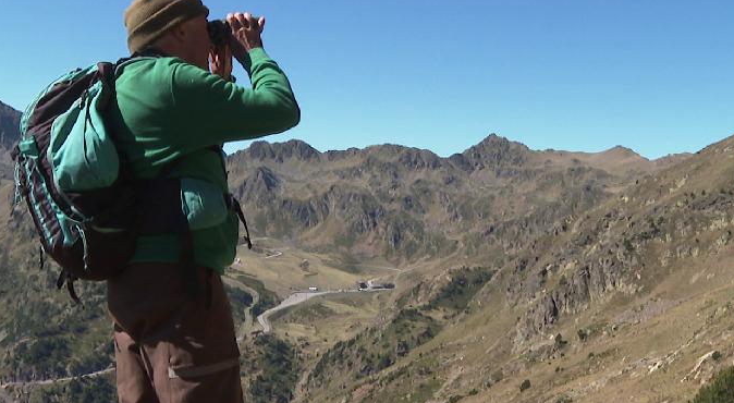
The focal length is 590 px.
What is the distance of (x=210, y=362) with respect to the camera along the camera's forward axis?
134 inches

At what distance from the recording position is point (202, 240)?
11.3 feet

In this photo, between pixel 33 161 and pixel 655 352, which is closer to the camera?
pixel 33 161

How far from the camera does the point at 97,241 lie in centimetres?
329

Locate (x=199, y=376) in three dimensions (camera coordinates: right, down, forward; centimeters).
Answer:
(-91, 96, 337)

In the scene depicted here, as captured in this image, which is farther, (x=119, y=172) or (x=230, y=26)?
(x=230, y=26)

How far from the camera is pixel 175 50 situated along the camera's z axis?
12.3ft

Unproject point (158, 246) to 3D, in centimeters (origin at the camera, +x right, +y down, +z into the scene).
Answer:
(-113, 25, 338)

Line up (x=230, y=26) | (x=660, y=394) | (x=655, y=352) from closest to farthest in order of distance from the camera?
1. (x=230, y=26)
2. (x=660, y=394)
3. (x=655, y=352)

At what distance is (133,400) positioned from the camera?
388 cm

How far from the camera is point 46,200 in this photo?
11.3 feet

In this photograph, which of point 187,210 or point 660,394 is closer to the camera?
point 187,210

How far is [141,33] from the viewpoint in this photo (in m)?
3.68

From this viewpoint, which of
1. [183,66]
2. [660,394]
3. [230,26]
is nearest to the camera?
[183,66]

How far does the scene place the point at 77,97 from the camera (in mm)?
3566

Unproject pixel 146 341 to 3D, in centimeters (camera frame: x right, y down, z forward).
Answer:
(-124, 79, 350)

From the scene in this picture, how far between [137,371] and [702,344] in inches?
2822

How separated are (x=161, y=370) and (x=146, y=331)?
0.24 meters

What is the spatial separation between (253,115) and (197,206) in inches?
22.5

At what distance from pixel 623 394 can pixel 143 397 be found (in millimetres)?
66674

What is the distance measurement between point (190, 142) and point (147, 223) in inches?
20.1

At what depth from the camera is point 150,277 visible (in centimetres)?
337

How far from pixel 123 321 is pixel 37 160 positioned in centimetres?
100
